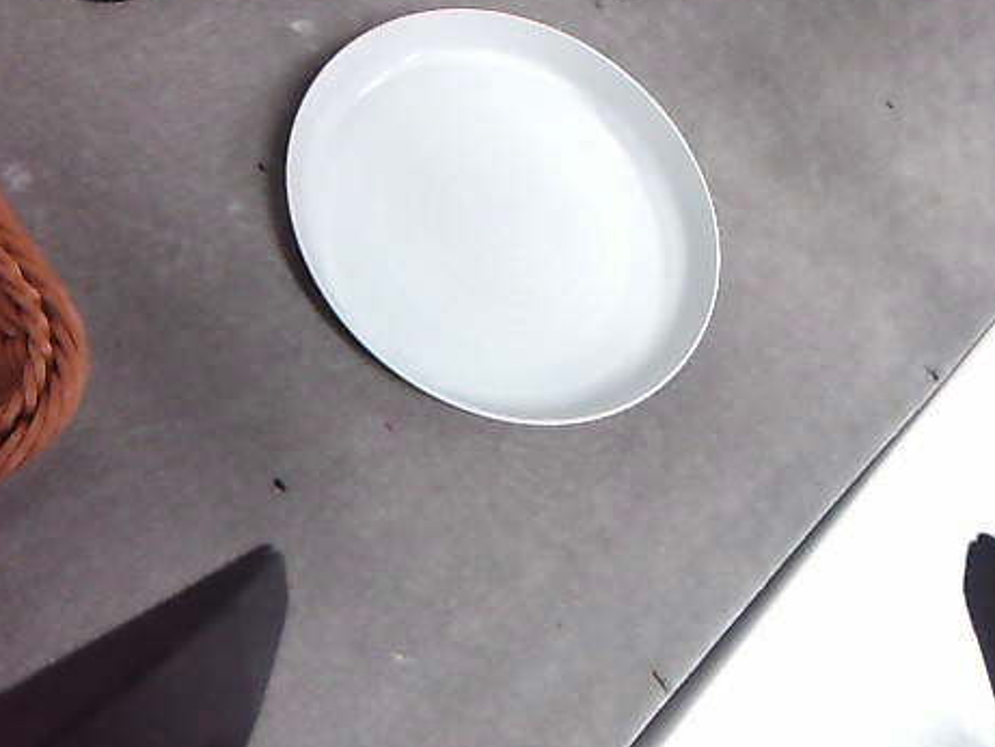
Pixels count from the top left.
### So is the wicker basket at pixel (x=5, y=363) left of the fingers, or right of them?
Left

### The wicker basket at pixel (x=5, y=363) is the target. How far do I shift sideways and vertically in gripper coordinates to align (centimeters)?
17.0 cm left / 3.1 cm down

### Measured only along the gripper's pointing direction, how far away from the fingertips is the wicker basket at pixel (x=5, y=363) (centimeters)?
14.2 cm

